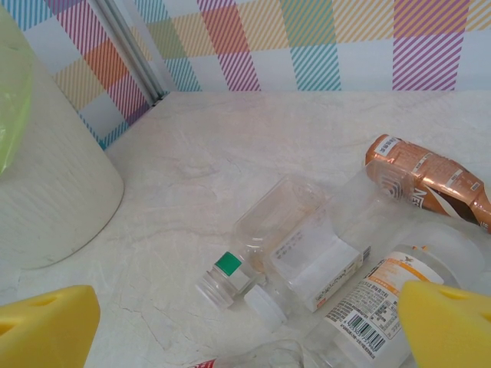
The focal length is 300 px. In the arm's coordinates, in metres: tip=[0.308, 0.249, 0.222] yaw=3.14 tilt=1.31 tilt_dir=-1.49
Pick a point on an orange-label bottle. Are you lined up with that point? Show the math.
Orange-label bottle: at (376, 302)
Spot straight below the gripper: below the image
Gap right in the image: about 0.055 m
Gap up in the image: about 0.062 m
Image right, in the arm's axes = (cos(yaw), sin(yaw)) = (cos(3.14), sin(3.14)) = (-1.000, 0.002)
Image up, in the arm's axes = (-sin(yaw), cos(yaw)) = (-0.002, -1.000)
Move = gap right * image right + gap up * image up = 0.055 * (-1.000, 0.002) + 0.062 * (-0.002, -1.000) = (-0.055, -0.062) m
Goal = tip + move = (0.308, 0.249) + (-0.055, -0.062) = (0.253, 0.187) m
Distance to move = sqrt((-0.055)^2 + (-0.062)^2) = 0.083 m
Lined up (within 0.02 m)? 0.083 >= 0.02, so no
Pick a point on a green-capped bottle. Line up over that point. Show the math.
Green-capped bottle: at (265, 216)
Spot straight below the gripper: below the image
Gap right in the image: about -0.031 m
Gap up in the image: about 0.203 m
Image right, in the arm's axes = (cos(yaw), sin(yaw)) = (cos(3.14), sin(3.14)) = (-1.000, 0.002)
Image up, in the arm's axes = (-sin(yaw), cos(yaw)) = (-0.002, -1.000)
Move = gap right * image right + gap up * image up = -0.031 * (-1.000, 0.002) + 0.203 * (-0.002, -1.000) = (0.031, -0.203) m
Goal = tip + move = (0.308, 0.249) + (0.031, -0.203) = (0.339, 0.046) m
Distance to move = sqrt(0.031^2 + (-0.203)^2) = 0.205 m
Lined up already (within 0.02 m)? 0.205 >= 0.02, so no
